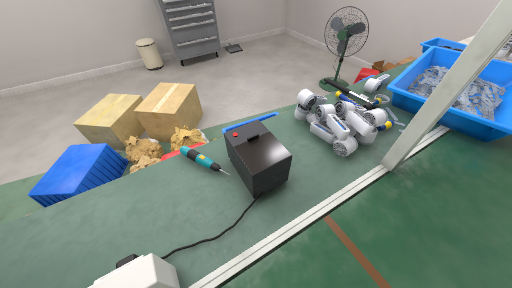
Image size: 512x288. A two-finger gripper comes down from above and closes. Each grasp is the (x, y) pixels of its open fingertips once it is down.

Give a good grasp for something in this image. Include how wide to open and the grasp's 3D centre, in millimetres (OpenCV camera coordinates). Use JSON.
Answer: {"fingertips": [[189, 165], [208, 156]], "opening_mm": 70, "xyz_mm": [-195, 59, 649]}

